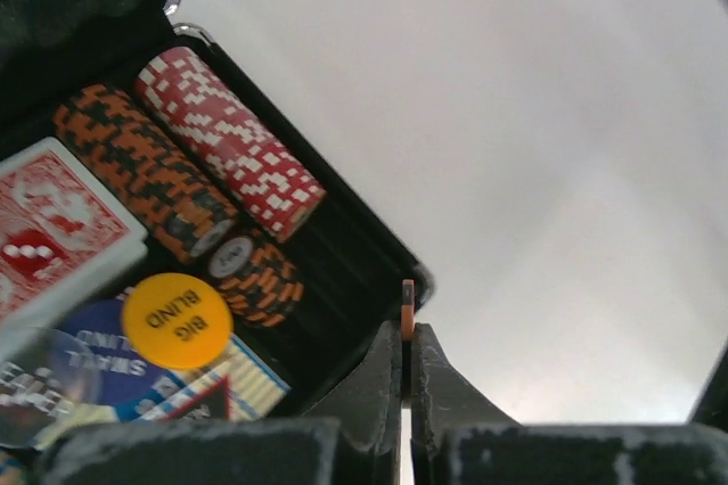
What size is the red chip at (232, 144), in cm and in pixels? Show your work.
Real size ~ 11.0 cm
Opposite edges: (152, 60), (305, 219)
Size in pixels = sqrt((305 - 152)**2 + (219 - 60)**2) = 221 px
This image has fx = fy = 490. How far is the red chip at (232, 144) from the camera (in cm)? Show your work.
Depth = focal length * real size / size in pixels = 490 * 11.0 / 221 = 24.4 cm
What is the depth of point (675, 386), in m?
0.403
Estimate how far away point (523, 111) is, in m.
0.399
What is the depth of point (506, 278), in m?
0.358
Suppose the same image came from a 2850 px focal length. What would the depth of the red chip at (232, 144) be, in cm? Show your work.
Depth = focal length * real size / size in pixels = 2850 * 11.0 / 221 = 141.9 cm
